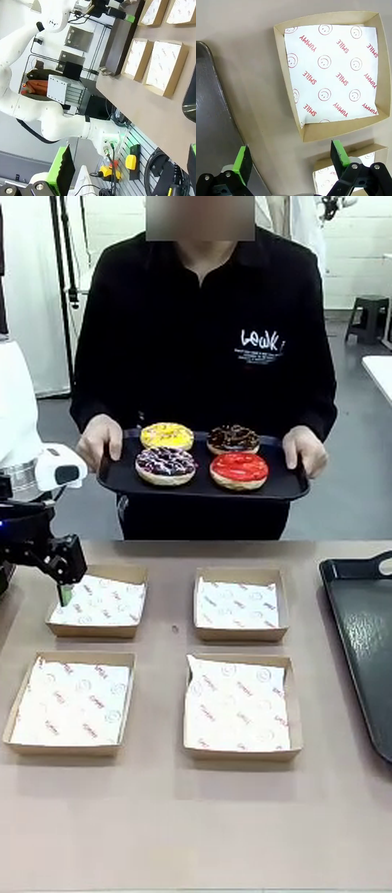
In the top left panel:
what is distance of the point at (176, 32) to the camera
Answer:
564 millimetres.
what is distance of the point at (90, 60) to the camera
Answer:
4373 millimetres.
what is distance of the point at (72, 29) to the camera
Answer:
4129 millimetres.
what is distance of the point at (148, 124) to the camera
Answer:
593 millimetres.
